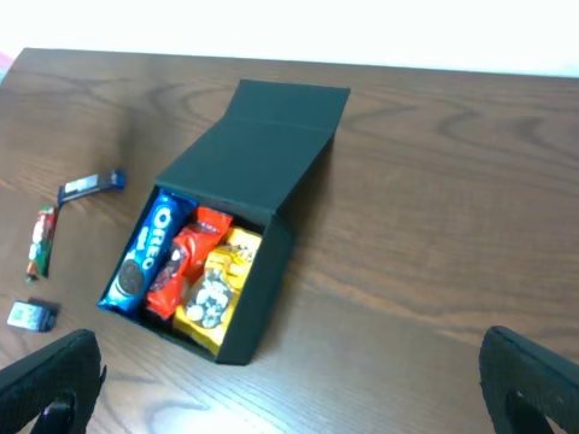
How far is the small packet @ (200, 235) laterally from where the fingertips are? Roughly is fine.
4 inches to the left
Tool tip moves 30 inches along its heading. Still short of the small packet @ (200, 235) afterwards? Answer yes or no.
No
